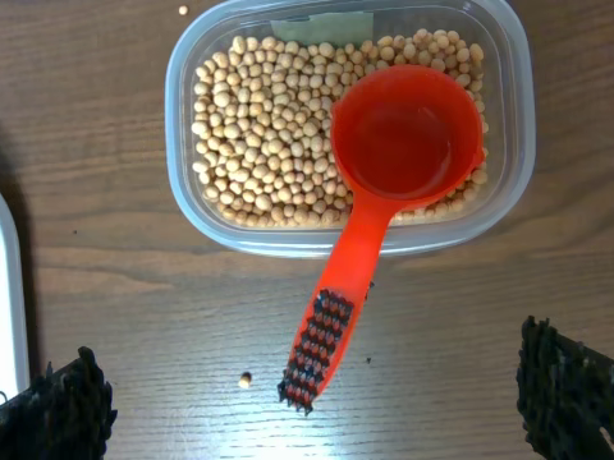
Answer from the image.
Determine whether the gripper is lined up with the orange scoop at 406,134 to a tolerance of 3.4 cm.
No.
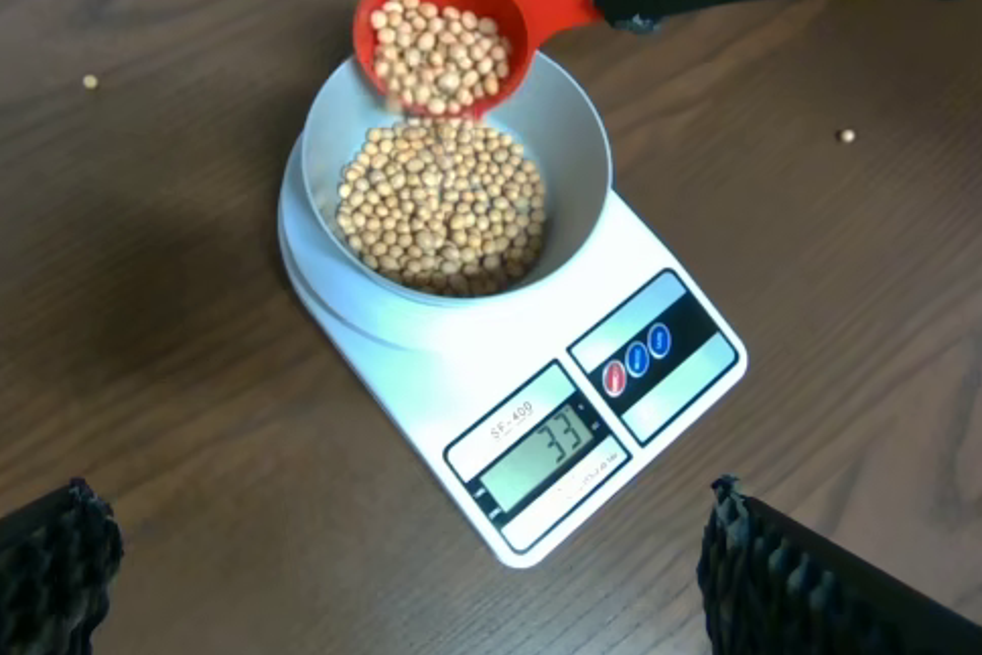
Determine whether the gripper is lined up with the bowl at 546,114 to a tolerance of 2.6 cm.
No.
